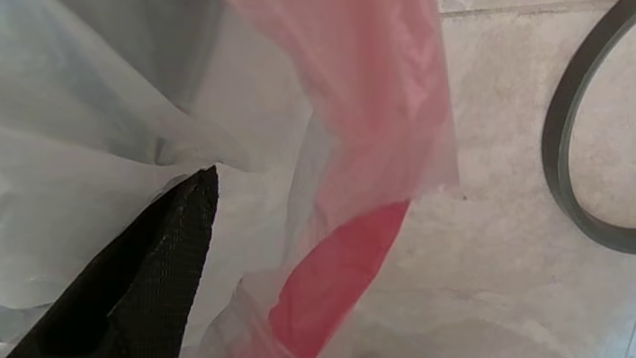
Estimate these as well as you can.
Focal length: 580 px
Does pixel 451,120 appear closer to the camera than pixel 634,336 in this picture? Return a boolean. True
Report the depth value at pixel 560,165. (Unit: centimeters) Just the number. 44.5
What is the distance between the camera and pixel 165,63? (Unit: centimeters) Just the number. 32.1
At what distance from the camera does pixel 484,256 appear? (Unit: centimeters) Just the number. 49.5
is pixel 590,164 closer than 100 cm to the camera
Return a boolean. True
